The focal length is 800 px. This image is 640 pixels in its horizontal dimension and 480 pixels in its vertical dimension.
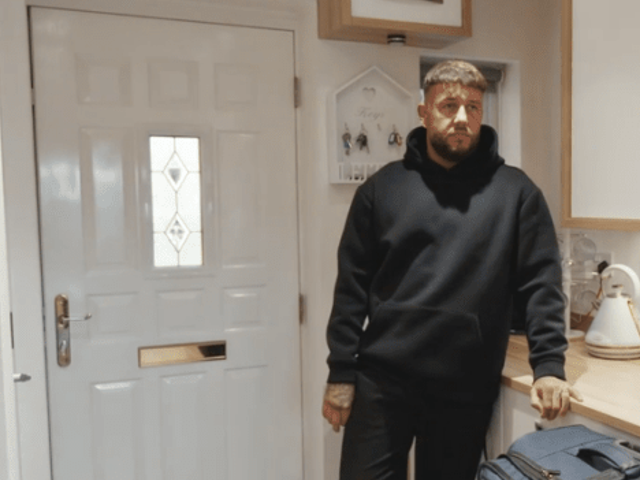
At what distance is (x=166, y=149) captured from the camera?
2703 millimetres

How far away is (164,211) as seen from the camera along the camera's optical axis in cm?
271

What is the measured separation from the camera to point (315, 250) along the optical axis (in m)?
2.72

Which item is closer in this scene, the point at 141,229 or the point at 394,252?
the point at 394,252

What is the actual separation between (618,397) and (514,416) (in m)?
0.34

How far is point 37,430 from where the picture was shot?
253 centimetres

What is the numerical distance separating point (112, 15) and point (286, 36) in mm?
545

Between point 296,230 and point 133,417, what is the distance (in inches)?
32.0

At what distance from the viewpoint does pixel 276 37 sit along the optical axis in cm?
278

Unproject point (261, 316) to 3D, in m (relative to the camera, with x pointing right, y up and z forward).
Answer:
(-0.19, -0.27, 2.81)

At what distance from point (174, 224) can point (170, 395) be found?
566mm

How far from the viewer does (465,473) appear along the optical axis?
7.17 ft

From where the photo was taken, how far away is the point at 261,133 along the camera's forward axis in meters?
2.78

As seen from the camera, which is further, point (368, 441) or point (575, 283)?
point (575, 283)

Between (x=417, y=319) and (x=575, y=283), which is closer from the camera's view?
(x=417, y=319)

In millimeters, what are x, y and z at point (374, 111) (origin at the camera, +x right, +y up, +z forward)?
(187, 436, 2728)

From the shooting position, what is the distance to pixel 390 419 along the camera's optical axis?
2173 mm

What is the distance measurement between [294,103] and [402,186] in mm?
749

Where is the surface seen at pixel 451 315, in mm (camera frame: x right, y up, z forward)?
(348, -199, 2077)

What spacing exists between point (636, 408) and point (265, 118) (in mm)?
1583

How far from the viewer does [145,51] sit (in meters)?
2.66
